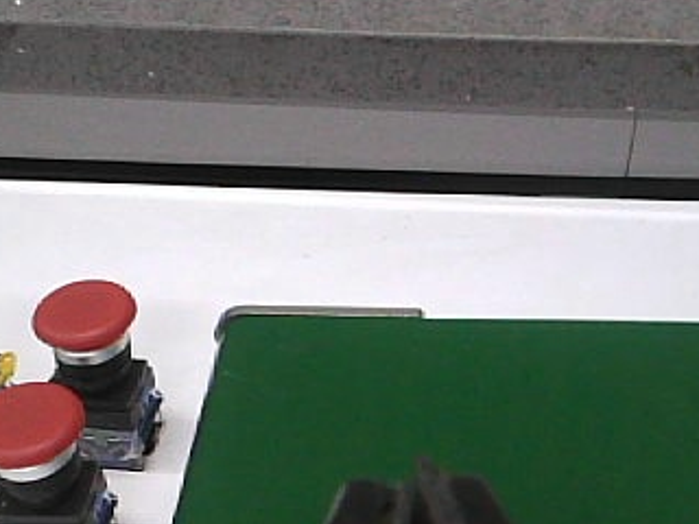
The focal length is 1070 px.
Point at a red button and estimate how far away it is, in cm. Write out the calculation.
Pixel: (86, 317)
Edges: (33, 315), (134, 315)
Size in pixels = 134 - 33 = 101 px
Real size: about 3.7 cm
Distance = focal length * real size / size in pixels = 1070 * 3.7 / 101 = 39.2 cm
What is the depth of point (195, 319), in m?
0.517
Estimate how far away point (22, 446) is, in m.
0.353
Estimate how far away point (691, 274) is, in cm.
54.2
